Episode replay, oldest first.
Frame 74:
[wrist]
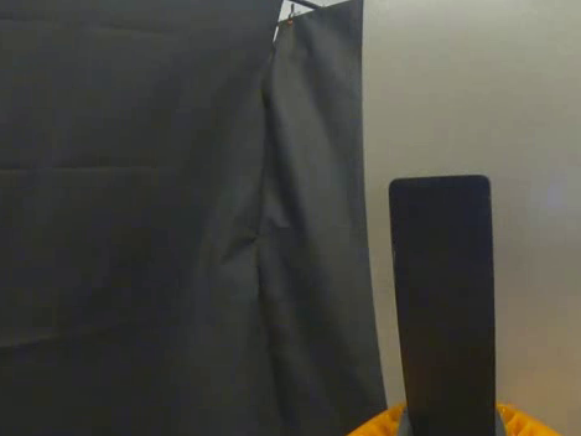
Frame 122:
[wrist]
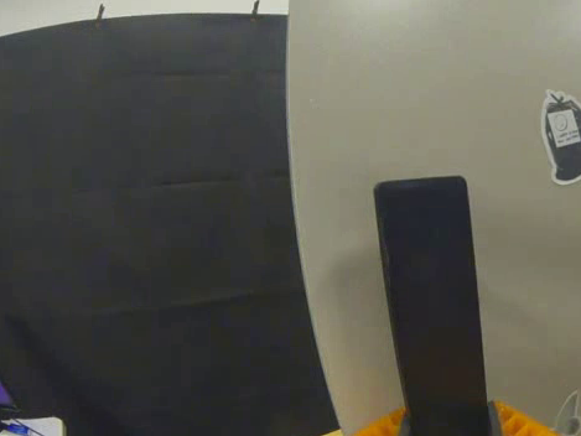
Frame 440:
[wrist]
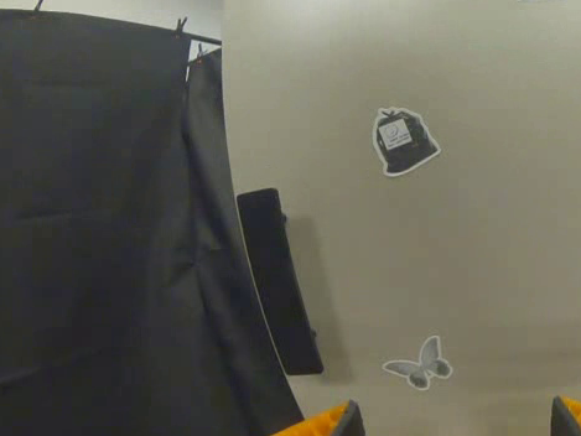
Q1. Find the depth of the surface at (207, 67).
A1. 129.7 cm

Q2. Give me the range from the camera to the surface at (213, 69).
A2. 128.8 cm

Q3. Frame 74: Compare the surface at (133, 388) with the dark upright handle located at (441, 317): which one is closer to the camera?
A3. the dark upright handle located at (441, 317)

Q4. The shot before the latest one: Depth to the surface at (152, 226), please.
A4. 110.7 cm

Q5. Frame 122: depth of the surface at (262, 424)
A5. 112.0 cm

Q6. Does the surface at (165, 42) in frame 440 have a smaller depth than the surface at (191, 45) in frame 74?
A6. no

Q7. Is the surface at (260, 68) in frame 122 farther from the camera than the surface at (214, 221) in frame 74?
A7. yes

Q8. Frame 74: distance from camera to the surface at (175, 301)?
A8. 92.1 cm

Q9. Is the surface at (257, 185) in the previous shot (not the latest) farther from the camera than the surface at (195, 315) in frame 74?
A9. yes

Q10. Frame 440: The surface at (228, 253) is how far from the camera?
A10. 105.3 cm

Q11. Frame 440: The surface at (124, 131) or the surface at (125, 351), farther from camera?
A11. the surface at (124, 131)

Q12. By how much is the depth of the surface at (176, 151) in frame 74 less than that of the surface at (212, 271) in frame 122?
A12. 16.4 cm

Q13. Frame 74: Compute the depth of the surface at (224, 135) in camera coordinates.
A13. 106.6 cm

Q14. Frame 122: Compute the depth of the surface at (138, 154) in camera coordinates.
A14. 111.0 cm

